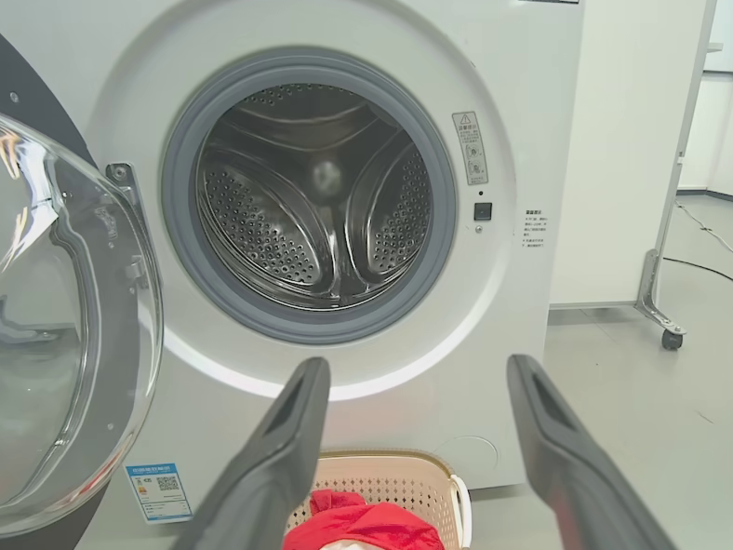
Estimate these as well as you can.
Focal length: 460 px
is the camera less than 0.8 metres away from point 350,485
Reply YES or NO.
YES

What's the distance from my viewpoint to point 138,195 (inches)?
18.3 inches

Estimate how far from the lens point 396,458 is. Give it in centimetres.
54.7 centimetres

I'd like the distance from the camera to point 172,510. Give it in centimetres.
58.2 centimetres

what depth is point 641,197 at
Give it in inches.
40.9 inches

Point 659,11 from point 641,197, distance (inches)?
15.6 inches

